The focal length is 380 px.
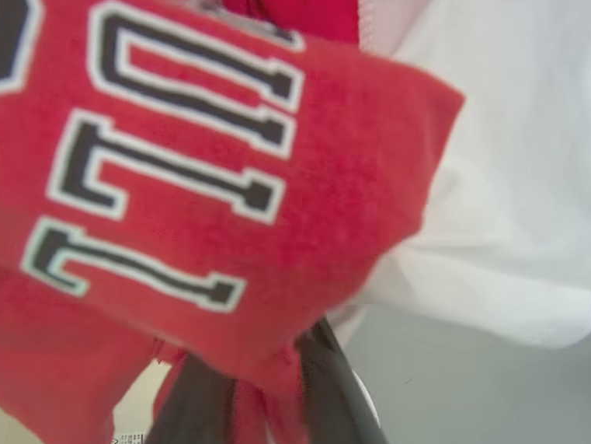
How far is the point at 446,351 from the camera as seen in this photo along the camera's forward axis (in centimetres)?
55.3

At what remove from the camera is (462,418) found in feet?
1.647

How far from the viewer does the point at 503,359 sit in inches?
23.43

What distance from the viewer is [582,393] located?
634 mm

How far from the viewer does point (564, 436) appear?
22.11 inches

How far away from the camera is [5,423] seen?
0.931 feet

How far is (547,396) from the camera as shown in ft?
1.942

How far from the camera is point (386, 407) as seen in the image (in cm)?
46.1
